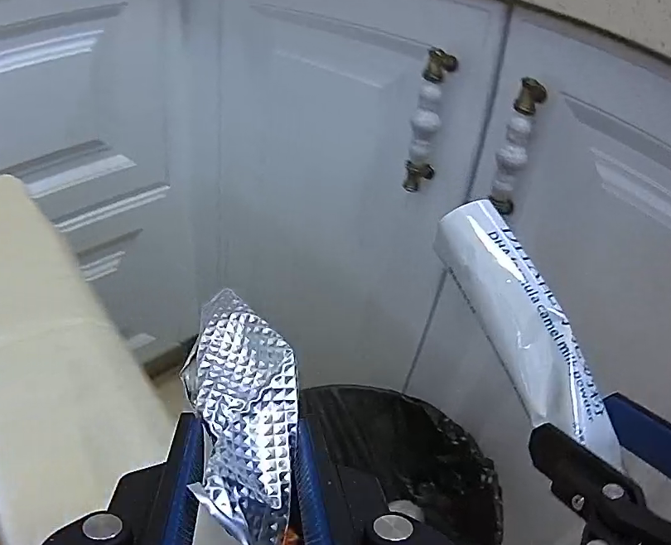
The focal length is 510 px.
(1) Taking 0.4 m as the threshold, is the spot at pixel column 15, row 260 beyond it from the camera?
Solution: No
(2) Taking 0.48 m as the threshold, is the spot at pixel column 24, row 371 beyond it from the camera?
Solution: No
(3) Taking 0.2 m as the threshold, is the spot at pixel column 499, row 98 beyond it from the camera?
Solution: Yes
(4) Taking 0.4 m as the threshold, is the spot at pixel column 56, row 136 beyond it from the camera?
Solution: Yes
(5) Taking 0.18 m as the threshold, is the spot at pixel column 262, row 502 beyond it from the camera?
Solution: No
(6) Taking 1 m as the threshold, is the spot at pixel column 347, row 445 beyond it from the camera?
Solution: No
